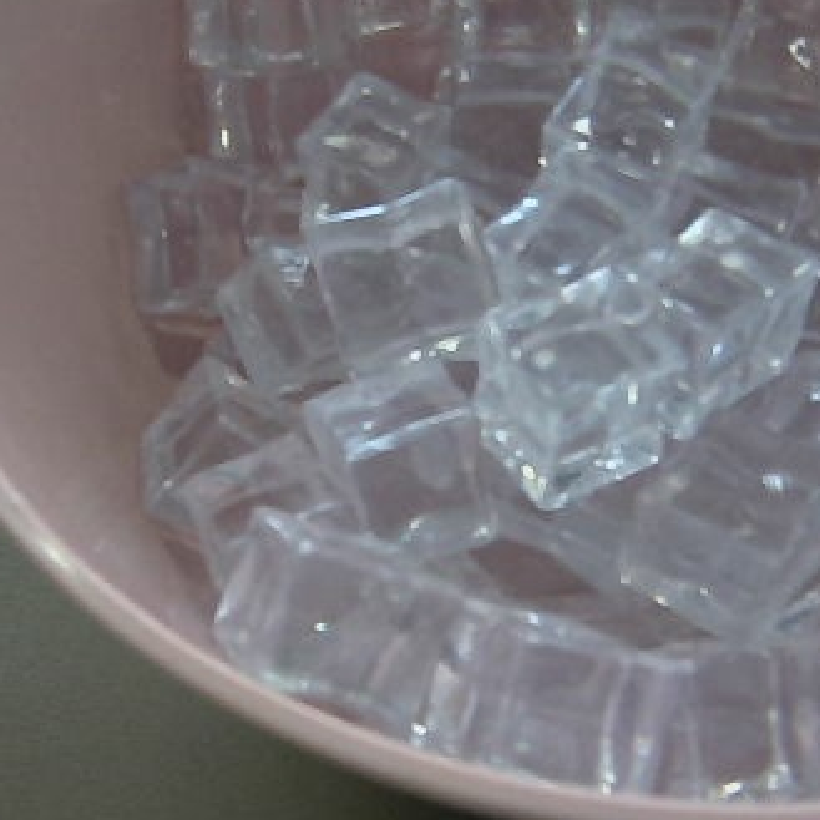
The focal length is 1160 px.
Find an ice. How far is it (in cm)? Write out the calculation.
Location: (395, 434)
Edges: (372, 375), (444, 555)
Span in the image = √((444 − 372)² + (555 − 375)²) = 194 px
Real span ≈ 2.9 cm
Depth = focal length × real span ÷ span in the image = 1160 × 2.9 ÷ 194 = 17.3 cm
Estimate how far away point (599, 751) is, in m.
0.140
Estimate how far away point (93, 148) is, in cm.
19.5
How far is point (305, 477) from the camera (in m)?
0.171
